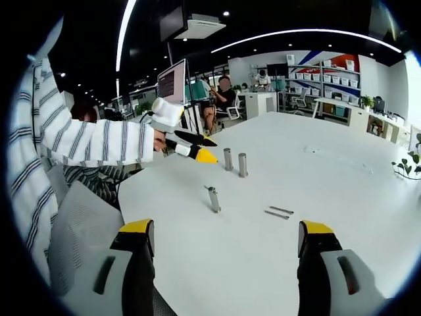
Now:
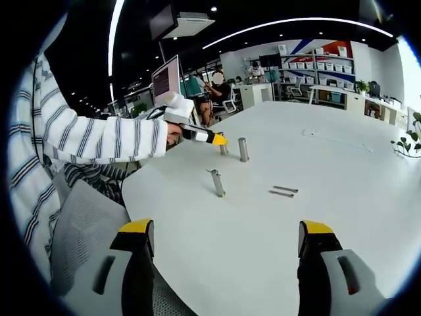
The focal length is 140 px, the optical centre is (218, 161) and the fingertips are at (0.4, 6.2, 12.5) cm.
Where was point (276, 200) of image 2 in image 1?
[272, 221]
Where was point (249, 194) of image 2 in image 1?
[245, 212]
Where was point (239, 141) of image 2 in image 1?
[239, 156]
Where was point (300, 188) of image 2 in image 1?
[296, 209]
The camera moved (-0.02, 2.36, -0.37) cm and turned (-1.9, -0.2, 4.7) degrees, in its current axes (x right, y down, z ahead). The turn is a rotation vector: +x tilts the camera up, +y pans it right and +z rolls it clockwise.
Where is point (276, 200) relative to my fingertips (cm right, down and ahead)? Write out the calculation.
Match in image 1: (272, 221)
Lens distortion: too large to triangulate
Depth by eye ≈ 24.2 cm
Right of the camera ≈ 11.0 cm
Down from the camera ≈ 7.4 cm
Offset = (right, down, depth) − fingertips = (11.0, 7.4, 24.2) − (0.4, 6.2, 12.5) = (10.6, 1.2, 11.7) cm
If I closed now, would that point be between the fingertips? no
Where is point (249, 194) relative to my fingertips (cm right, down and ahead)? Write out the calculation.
Match in image 1: (245, 212)
Lens distortion: too large to triangulate
Depth by eye ≈ 27.4 cm
Right of the camera ≈ 6.2 cm
Down from the camera ≈ 6.8 cm
Offset = (right, down, depth) − fingertips = (6.2, 6.8, 27.4) − (0.4, 6.2, 12.5) = (5.8, 0.6, 14.9) cm
If I closed now, would that point be between the fingertips? no
